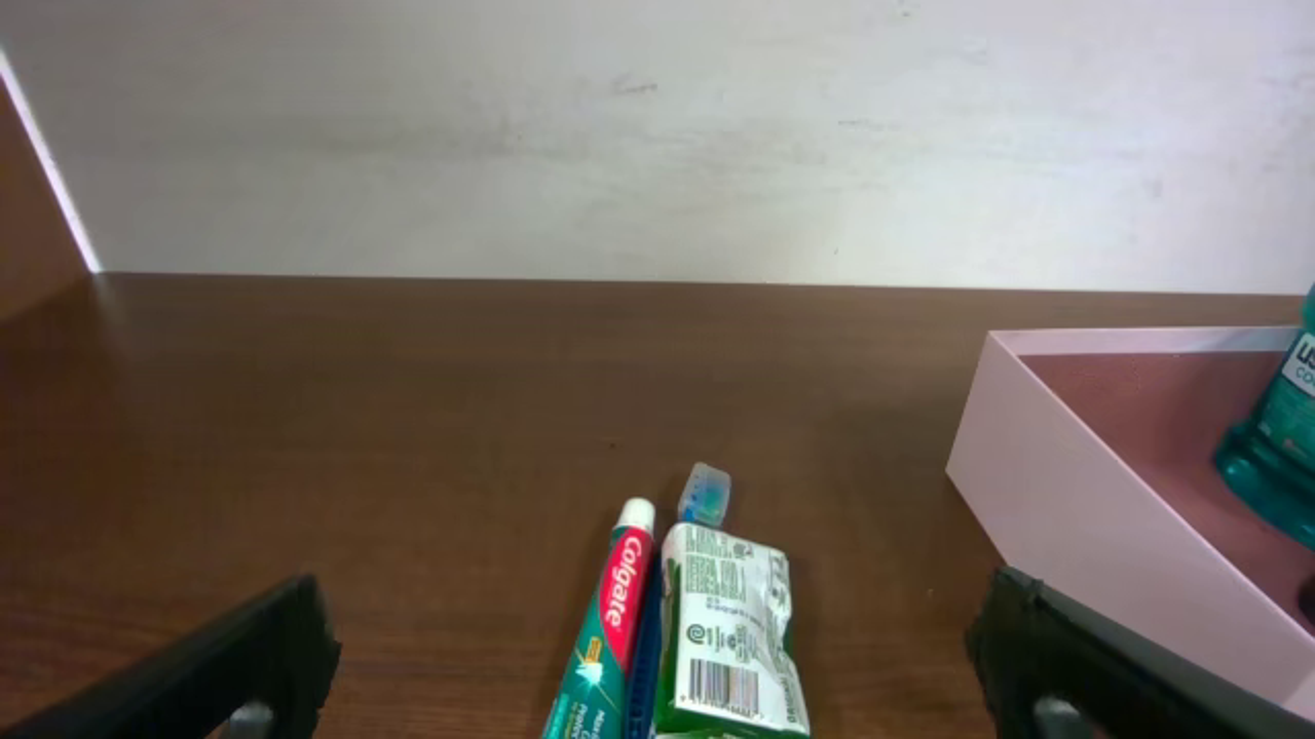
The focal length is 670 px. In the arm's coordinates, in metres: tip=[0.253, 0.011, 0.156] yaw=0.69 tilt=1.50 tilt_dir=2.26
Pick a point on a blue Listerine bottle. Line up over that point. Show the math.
Blue Listerine bottle: pixel (1266, 452)
Where the gripper would land: below the image
Error right in the image ≈ 0.324 m
Error up in the image ≈ 0.216 m
Image right, in the arm's axes = (cos(yaw), sin(yaw)) = (cos(0.69), sin(0.69)) = (0.771, 0.637)
Image up, in the arm's axes = (-sin(yaw), cos(yaw)) = (-0.637, 0.771)
Move = error right × image right + error up × image up = 0.324 × (0.771, 0.637) + 0.216 × (-0.637, 0.771) = (0.112, 0.373) m
New position = tip + move = (0.253, 0.011) + (0.112, 0.373) = (0.365, 0.384) m
Distance to move = √(0.112² + 0.373²) = 0.389 m
Lined up before the move (within 0.02 m)? 0.389 ≥ 0.02, so no
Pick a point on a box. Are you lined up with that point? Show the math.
Box: pixel (1102, 409)
Where the gripper would land: below the image
Error right in the image ≈ 0.248 m
Error up in the image ≈ 0.244 m
Image right, in the arm's axes = (cos(yaw), sin(yaw)) = (cos(0.69), sin(0.69)) = (0.771, 0.637)
Image up, in the arm's axes = (-sin(yaw), cos(yaw)) = (-0.637, 0.771)
Move = error right × image right + error up × image up = 0.248 × (0.771, 0.637) + 0.244 × (-0.637, 0.771) = (0.036, 0.346) m
New position = tip + move = (0.253, 0.011) + (0.036, 0.346) = (0.289, 0.357) m
Distance to move = √(0.036² + 0.346²) = 0.348 m
Lined up (within 0.02 m)? 0.348 ≥ 0.02, so no
